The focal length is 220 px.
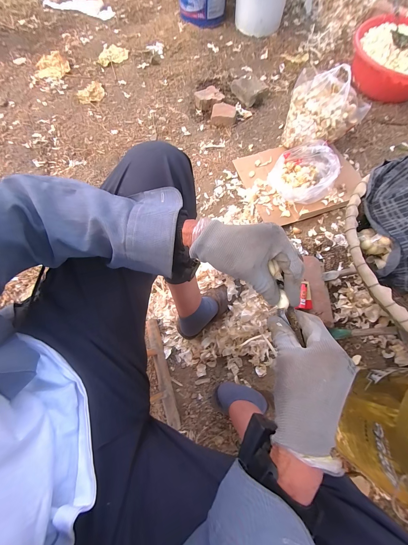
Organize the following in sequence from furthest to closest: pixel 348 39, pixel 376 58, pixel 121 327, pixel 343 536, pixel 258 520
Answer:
pixel 348 39 > pixel 376 58 > pixel 121 327 > pixel 343 536 > pixel 258 520

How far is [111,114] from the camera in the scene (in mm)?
1108

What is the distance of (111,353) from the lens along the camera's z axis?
330 mm

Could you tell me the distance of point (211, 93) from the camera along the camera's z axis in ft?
3.565

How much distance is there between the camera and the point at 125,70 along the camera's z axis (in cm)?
121.2

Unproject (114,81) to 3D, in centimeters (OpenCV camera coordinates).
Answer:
(-49.3, -104.7, 119.8)

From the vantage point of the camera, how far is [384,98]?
112.5 cm

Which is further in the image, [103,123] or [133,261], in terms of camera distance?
[103,123]

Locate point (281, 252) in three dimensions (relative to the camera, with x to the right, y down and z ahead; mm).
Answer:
(89, -23, 251)

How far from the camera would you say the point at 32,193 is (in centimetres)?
26.0

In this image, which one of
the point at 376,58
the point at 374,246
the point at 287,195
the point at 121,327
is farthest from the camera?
the point at 376,58

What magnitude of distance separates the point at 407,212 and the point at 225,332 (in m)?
0.512

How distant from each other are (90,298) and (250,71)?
150.2cm

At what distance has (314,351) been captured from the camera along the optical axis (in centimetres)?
22.4

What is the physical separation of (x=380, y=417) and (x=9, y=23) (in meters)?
2.722

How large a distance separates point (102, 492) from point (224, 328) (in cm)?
45.9

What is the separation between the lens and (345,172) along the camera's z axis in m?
0.987

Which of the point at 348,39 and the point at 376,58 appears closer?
the point at 376,58

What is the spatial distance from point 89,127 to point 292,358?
134.3cm

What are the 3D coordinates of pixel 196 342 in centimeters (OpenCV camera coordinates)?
(-2.3, 22.6, 70.6)

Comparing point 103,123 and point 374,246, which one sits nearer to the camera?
point 374,246

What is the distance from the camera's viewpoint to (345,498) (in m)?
0.260

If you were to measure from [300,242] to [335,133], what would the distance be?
48.8 centimetres
